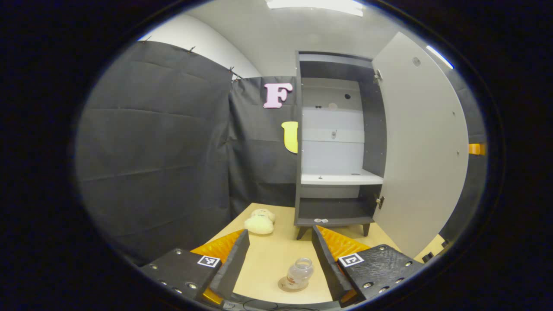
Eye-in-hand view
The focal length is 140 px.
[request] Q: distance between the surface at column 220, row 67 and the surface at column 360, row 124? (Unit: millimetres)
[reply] About 1601 mm apart.
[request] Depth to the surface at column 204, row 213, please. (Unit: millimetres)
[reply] Its depth is about 1007 mm.
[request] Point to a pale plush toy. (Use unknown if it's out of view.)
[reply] column 259, row 222
